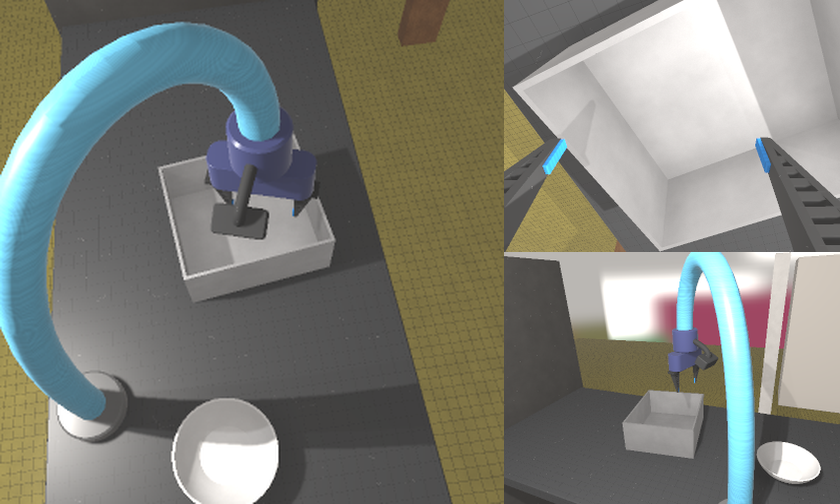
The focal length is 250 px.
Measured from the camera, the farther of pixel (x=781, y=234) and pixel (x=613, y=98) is pixel (x=781, y=234).
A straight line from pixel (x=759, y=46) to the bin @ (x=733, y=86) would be 1.7 in long.
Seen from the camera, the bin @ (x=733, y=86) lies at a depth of 9.5 in.
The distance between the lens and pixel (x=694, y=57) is 8.9 in.
